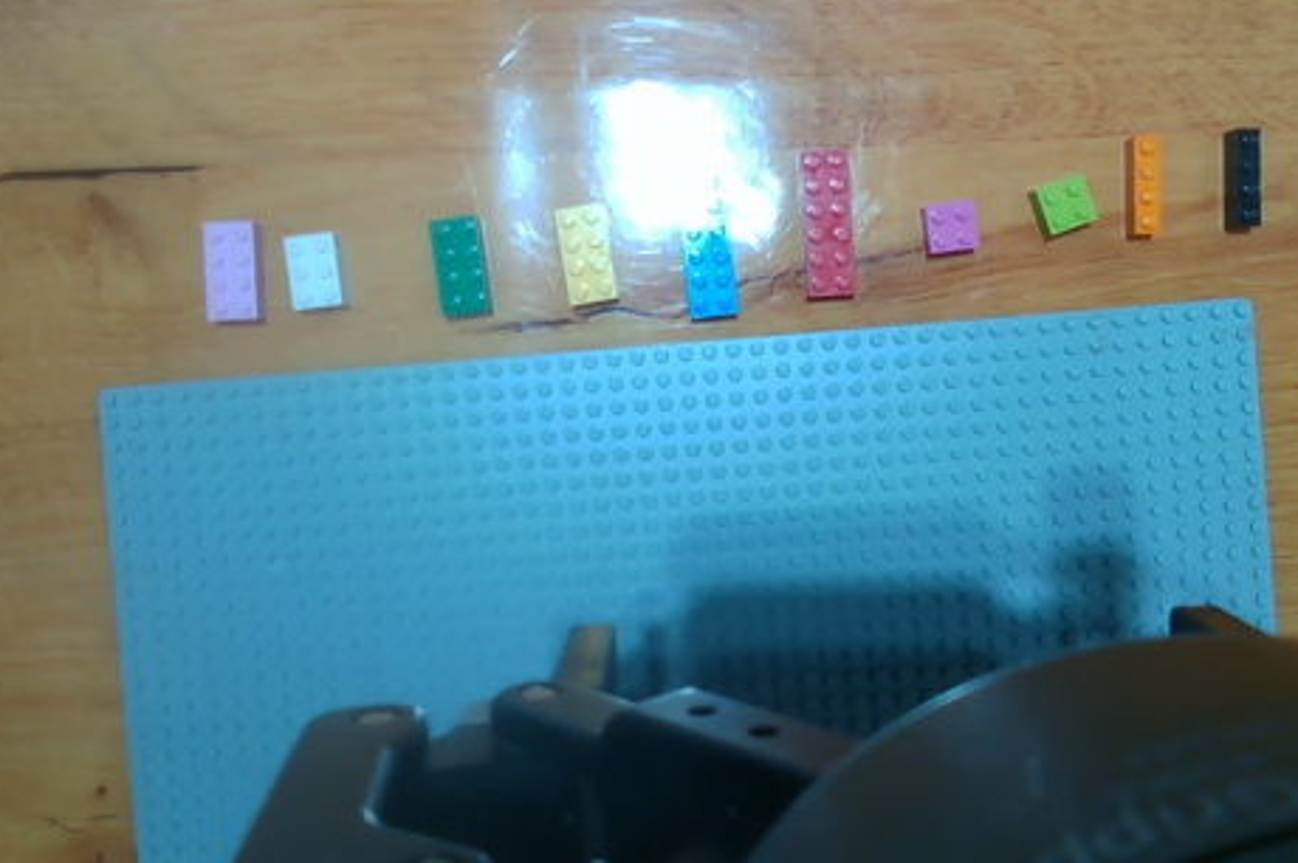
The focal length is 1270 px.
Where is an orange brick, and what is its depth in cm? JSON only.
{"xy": [1144, 148], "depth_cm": 41.5}
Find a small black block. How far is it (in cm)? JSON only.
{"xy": [1242, 139], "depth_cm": 41.5}
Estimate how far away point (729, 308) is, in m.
0.417
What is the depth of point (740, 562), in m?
0.424
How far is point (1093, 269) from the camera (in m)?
0.425
